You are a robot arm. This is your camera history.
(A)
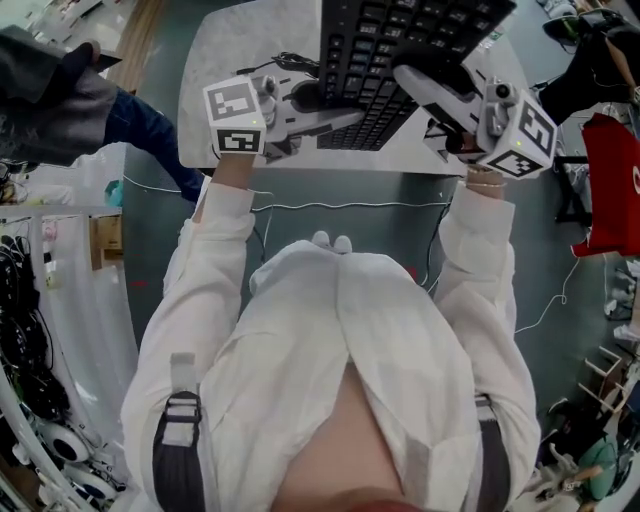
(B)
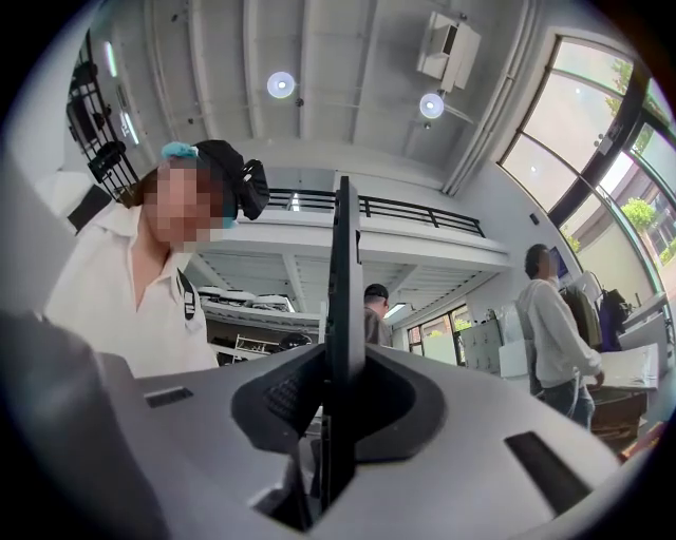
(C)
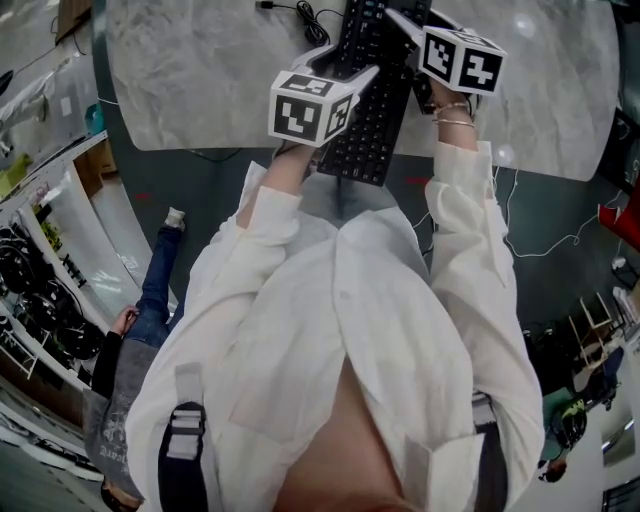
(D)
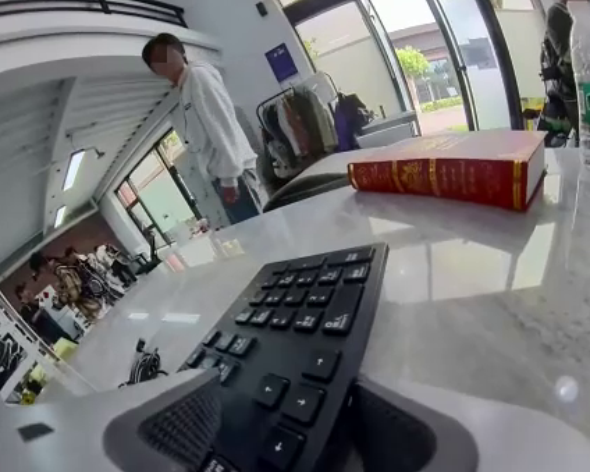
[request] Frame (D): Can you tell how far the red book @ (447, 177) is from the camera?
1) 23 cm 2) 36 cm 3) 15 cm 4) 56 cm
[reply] 1)
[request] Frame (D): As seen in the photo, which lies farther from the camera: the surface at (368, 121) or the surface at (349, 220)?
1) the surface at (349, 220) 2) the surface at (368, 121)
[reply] 2)
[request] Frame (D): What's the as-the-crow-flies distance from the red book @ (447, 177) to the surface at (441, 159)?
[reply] 2 cm.
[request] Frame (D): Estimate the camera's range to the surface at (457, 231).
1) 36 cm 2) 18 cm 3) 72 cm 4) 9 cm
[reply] 2)
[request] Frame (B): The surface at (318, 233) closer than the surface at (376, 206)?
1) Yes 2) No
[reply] 1)
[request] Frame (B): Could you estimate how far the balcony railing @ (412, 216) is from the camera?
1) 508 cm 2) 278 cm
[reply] 2)
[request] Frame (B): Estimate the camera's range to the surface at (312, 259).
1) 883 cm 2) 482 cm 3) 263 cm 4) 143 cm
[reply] 3)
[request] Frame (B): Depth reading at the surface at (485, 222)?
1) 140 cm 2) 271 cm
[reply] 2)
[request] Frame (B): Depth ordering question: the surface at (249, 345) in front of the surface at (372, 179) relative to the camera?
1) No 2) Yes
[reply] 1)
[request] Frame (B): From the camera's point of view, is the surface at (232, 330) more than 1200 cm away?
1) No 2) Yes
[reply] 1)
